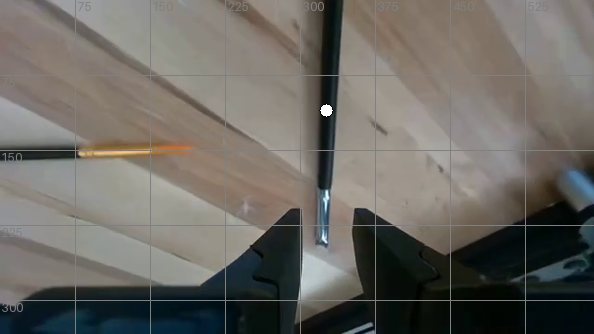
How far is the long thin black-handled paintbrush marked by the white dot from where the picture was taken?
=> 4 in.
